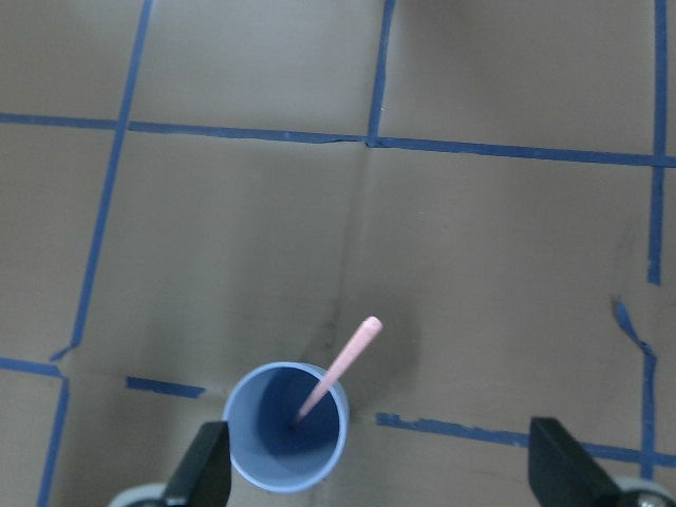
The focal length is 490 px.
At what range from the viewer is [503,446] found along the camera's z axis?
0.386 metres

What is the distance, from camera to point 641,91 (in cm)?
41.8

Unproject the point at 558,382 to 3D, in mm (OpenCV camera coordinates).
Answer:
(171, 106, 389)

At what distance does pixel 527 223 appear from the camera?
1.351 feet

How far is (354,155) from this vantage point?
44.1 centimetres

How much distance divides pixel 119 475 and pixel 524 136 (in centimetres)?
45.8

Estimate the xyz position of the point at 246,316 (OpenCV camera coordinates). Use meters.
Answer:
(-0.086, 0.058, 0.429)

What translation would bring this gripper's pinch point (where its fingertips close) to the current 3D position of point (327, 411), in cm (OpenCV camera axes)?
(-2.4, 7.4, 24.5)

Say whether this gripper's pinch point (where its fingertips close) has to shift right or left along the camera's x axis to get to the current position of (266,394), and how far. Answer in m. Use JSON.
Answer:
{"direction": "left", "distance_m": 0.070}

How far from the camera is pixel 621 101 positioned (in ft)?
1.374

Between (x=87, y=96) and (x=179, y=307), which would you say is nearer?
(x=179, y=307)

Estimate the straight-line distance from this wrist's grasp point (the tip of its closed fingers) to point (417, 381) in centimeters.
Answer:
25.2

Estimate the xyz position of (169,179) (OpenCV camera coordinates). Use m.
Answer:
(-0.165, -0.067, 0.460)

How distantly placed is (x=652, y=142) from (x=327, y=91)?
0.284m

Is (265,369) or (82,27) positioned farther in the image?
(82,27)

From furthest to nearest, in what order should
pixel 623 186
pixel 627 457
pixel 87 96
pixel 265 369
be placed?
1. pixel 87 96
2. pixel 623 186
3. pixel 627 457
4. pixel 265 369

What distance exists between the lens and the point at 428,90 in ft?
1.450

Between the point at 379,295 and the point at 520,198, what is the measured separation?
0.478 feet

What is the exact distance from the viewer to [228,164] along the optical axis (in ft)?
1.493

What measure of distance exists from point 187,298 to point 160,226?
7.4 centimetres

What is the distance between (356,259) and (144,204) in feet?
0.683

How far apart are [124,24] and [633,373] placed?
56.8cm

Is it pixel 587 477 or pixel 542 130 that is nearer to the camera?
pixel 587 477

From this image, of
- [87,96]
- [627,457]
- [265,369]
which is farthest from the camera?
[87,96]

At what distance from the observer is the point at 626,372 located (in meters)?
0.383

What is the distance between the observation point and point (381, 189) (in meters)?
0.433

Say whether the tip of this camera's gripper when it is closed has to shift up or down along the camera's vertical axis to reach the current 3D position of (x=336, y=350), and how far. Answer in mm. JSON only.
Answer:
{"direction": "down", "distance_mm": 25}
